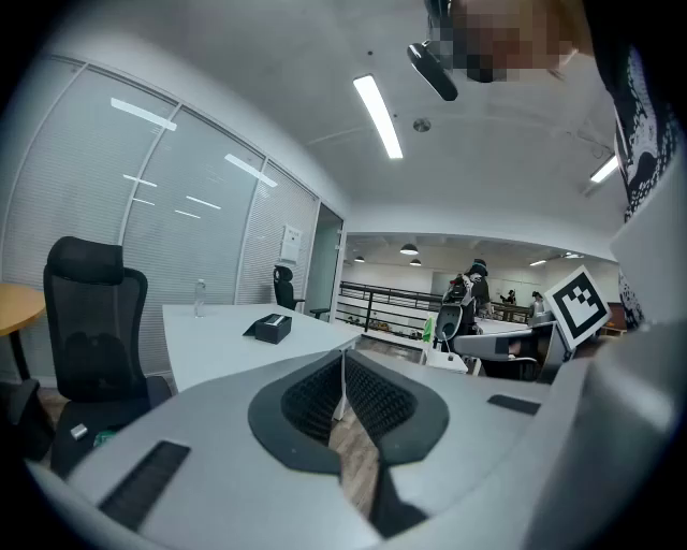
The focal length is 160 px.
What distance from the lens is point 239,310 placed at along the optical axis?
1.108 m

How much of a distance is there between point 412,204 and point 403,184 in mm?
510

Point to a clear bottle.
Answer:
[199, 298]

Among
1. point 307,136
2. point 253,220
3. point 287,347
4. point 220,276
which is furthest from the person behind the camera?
point 307,136

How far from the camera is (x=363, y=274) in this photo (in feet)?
17.861

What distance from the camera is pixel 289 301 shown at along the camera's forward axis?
1559 millimetres

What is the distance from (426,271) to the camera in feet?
14.583

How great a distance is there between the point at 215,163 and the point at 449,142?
3.176 m

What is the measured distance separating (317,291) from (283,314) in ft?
5.807

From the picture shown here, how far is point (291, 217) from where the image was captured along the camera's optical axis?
2.070m

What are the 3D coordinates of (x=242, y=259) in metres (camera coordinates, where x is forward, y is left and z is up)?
(1.520, 1.023, 0.136)

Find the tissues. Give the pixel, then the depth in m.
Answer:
(269, 319), 0.797 m

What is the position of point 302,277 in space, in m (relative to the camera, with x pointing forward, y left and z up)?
(2.377, 0.582, -0.076)

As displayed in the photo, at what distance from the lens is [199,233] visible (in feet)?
3.693

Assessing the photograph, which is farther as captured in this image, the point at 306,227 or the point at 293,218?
the point at 306,227

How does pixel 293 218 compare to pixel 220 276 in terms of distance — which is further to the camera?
pixel 293 218

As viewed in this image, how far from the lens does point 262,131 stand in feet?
4.718

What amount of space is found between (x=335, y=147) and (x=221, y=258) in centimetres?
270.4

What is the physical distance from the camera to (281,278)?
5.449 ft
